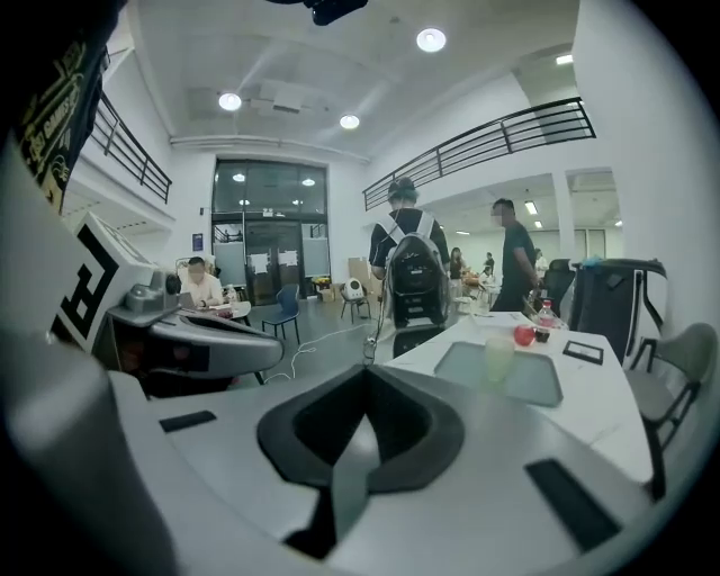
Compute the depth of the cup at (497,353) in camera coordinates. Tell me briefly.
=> The camera is separated from the cup at (497,353) by 34.5 centimetres.
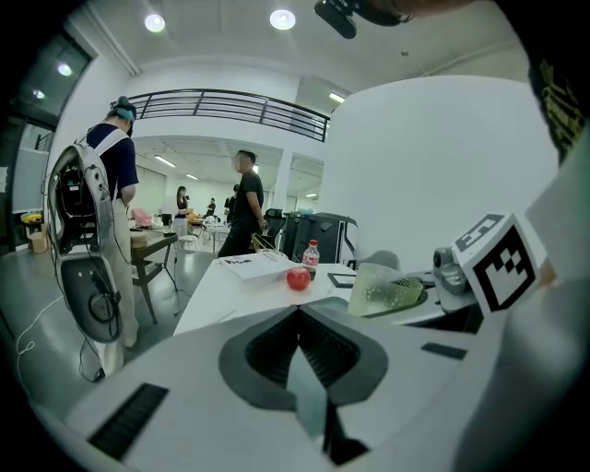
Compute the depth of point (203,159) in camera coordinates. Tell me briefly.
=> The camera is separated from point (203,159) by 374.5 centimetres.
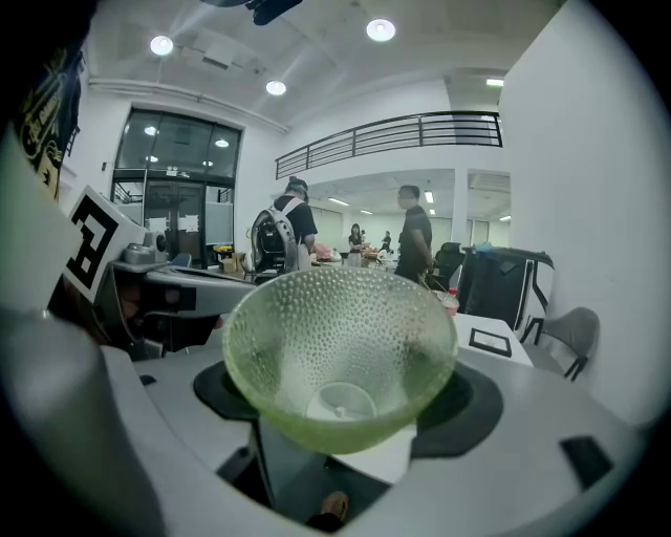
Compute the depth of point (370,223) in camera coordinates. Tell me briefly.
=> The camera is separated from point (370,223) by 703.7 centimetres.
